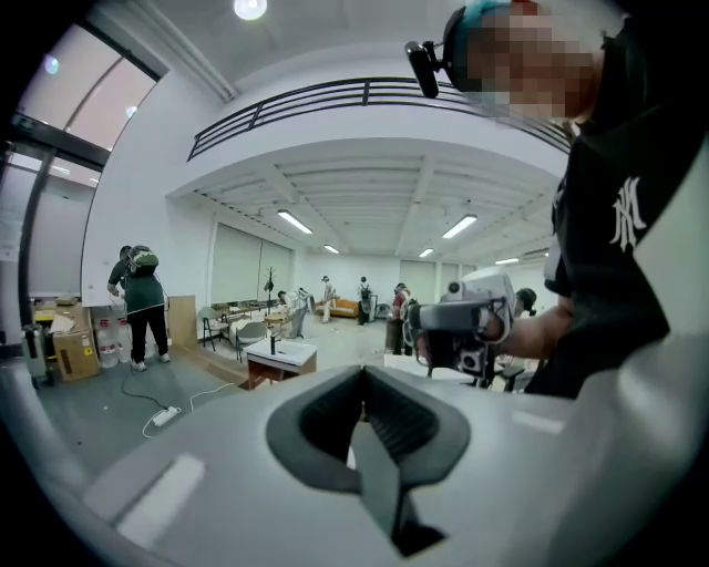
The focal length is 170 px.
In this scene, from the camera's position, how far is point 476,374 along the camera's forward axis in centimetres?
17.8

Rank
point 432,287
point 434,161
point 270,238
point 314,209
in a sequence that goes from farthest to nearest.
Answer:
point 432,287, point 270,238, point 314,209, point 434,161

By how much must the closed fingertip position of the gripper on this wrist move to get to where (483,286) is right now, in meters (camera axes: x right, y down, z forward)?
(0.162, -0.050, 0.089)

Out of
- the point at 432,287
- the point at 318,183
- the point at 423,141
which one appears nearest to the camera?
the point at 423,141

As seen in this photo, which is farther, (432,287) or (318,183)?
(432,287)

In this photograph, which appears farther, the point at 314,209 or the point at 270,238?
the point at 270,238

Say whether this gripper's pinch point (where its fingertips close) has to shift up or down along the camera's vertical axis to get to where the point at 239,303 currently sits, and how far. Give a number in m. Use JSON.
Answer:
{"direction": "down", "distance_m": 0.505}

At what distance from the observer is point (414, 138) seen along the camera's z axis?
1.105m

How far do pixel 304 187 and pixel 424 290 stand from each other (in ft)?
15.512

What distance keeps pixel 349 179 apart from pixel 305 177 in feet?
2.133

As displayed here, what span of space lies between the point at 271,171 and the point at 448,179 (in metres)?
2.362

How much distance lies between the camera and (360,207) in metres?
3.094

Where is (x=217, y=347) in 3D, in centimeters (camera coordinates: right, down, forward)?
(-285.3, 128.2, 263.7)

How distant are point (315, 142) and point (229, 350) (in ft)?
11.924

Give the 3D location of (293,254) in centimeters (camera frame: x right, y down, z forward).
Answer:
(-247.3, -108.8, 588.5)

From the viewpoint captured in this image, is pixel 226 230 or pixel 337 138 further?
pixel 226 230

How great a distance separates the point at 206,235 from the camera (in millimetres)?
2703

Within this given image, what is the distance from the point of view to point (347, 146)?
1272 mm

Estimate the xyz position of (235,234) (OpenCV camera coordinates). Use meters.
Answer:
(-3.166, -1.257, 3.589)

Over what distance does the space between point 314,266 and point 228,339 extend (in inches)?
138.07

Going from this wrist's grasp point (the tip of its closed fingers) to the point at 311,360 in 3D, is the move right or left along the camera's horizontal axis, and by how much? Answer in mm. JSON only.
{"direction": "left", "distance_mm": 487}

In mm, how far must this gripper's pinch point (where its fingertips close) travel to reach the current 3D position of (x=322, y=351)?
3644

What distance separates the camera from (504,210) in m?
2.344

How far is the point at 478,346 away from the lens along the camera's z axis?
18.1cm

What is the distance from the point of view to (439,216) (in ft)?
10.220

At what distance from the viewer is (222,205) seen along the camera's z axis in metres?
2.823

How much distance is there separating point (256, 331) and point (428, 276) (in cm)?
519.5
